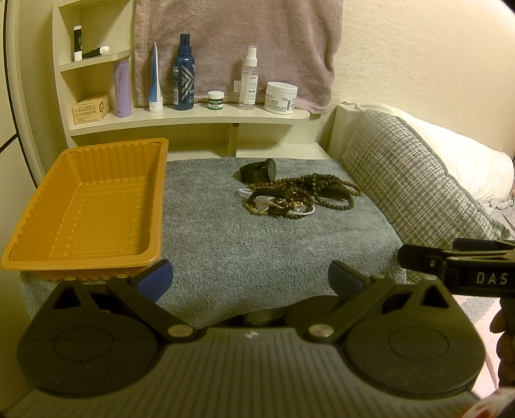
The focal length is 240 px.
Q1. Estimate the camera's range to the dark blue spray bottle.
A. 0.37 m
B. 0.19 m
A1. A

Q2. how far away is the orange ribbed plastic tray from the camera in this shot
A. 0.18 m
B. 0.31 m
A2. B

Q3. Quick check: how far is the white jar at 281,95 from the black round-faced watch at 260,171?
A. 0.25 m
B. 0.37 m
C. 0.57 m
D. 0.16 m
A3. D

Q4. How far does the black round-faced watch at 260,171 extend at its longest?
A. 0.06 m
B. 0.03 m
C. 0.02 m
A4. A

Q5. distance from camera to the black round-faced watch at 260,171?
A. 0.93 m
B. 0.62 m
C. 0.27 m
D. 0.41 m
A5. D

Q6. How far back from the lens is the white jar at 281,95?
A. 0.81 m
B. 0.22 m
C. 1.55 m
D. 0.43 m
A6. D

